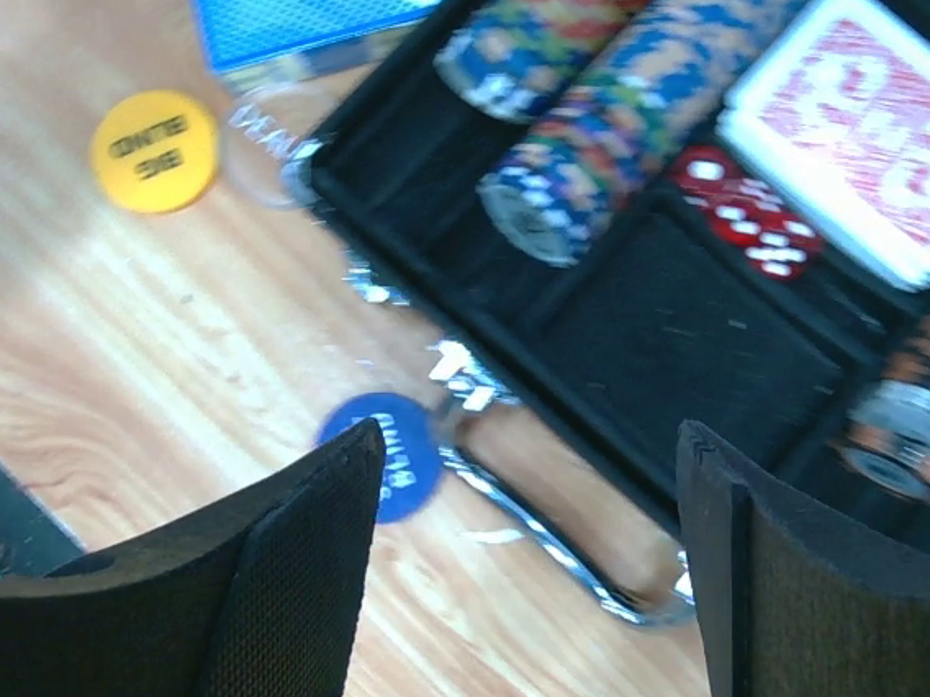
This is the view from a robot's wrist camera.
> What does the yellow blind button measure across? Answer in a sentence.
The real-world width of the yellow blind button is close to 4.9 centimetres.
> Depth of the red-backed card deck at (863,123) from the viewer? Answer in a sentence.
The camera depth at the red-backed card deck at (863,123) is 24.6 centimetres.
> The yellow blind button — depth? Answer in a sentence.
The camera is separated from the yellow blind button by 26.9 centimetres.
